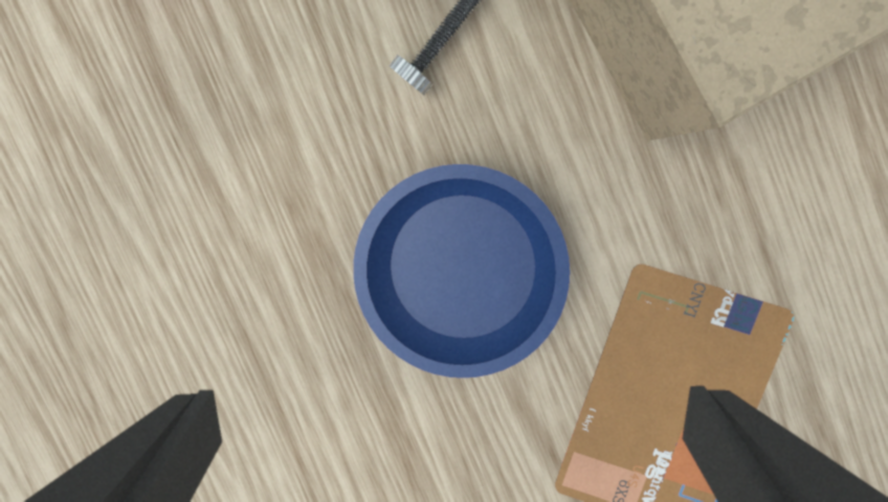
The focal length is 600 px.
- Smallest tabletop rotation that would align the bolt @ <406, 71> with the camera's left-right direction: 50 deg
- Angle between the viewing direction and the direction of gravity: 10 deg
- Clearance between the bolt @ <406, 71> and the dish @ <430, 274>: 2.4 cm
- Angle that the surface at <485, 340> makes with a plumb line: 37 deg
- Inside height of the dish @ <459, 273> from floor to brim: 1.1 cm
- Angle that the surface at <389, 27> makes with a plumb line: 90 deg
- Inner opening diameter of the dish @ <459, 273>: 6.0 cm
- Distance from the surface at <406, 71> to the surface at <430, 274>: 6.6 cm
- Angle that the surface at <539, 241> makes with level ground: 59 deg
